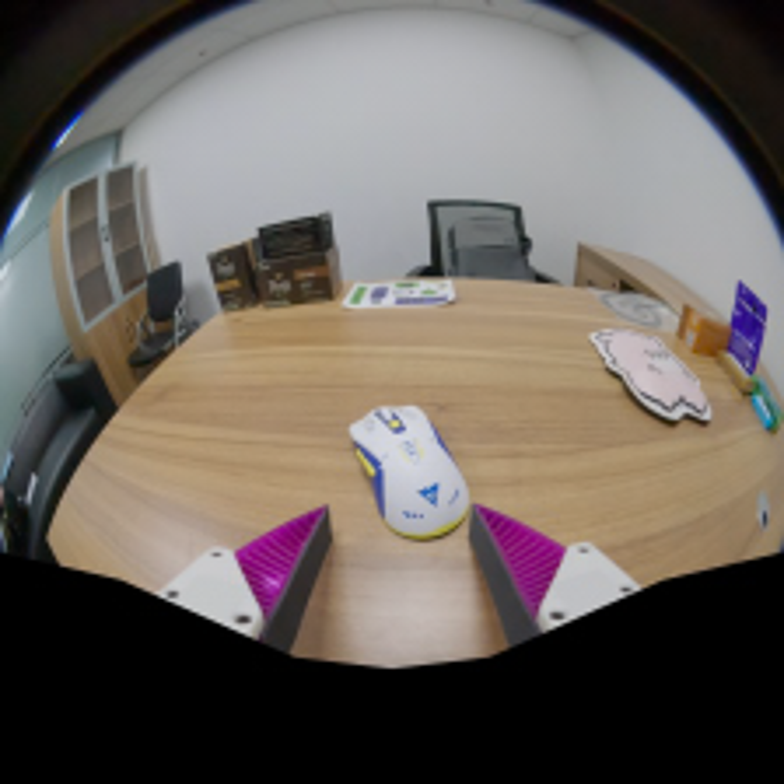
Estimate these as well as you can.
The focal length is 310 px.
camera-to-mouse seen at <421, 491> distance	191 millimeters
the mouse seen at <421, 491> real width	56 millimeters
